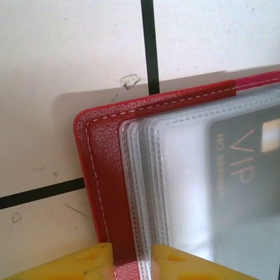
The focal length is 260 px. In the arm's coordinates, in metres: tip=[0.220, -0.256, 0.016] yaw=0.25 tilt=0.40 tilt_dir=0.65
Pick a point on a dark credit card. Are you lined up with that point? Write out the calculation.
Dark credit card: at (249, 192)
Where the gripper would land: (131, 254)
Error right in the image ≈ 0.043 m
Error up in the image ≈ 0.021 m
Image right, in the arm's axes = (cos(yaw), sin(yaw)) = (cos(0.25), sin(0.25)) = (0.969, 0.247)
Image up, in the arm's axes = (-sin(yaw), cos(yaw)) = (-0.247, 0.969)
Move = error right × image right + error up × image up = 0.043 × (0.969, 0.247) + 0.021 × (-0.247, 0.969) = (0.036, 0.031) m
New position = tip + move = (0.220, -0.256) + (0.036, 0.031) = (0.256, -0.225) m
Distance to move = √(0.036² + 0.031²) = 0.048 m
Lined up (within 0.02 m)? 0.048 ≥ 0.02, so no
